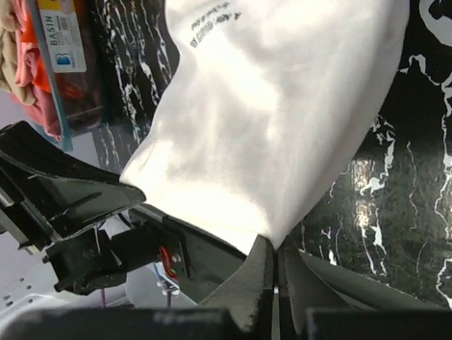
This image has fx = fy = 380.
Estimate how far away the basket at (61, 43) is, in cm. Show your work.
Physical size ≈ 7.8 cm
Opposite edges: (41, 54), (93, 42)
Size in pixels = √((93 − 41)² + (54 − 42)²) = 53 px
Distance = focal length × physical size / size in pixels = 380 × 7.8 / 53 = 55.9 cm
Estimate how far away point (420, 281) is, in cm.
25.8
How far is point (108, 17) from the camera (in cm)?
52.6
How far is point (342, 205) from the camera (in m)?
0.293
